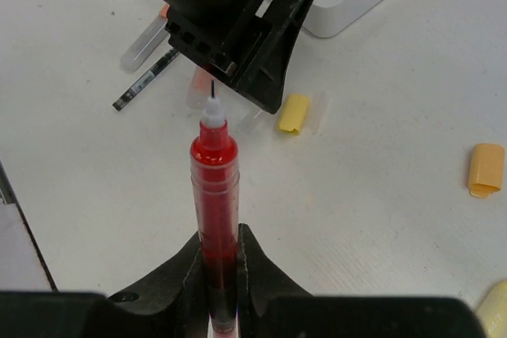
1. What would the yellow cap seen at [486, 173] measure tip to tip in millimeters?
46
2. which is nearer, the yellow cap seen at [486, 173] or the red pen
red pen
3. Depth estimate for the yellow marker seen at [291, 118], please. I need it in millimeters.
343
